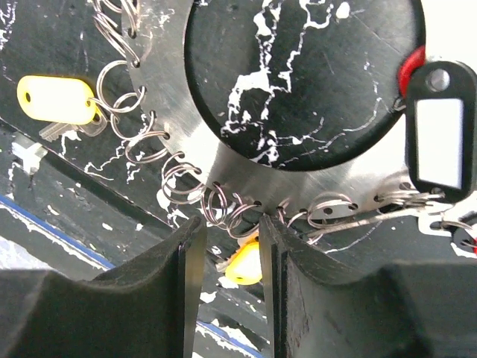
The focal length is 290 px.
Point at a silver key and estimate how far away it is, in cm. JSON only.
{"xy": [50, 133], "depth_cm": 16.9}
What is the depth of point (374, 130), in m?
0.117
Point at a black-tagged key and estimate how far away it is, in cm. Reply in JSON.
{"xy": [441, 112], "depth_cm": 9.9}
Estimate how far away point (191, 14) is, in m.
0.112
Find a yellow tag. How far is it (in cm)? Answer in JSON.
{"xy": [47, 98], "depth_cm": 15.2}
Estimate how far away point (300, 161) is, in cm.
13.4
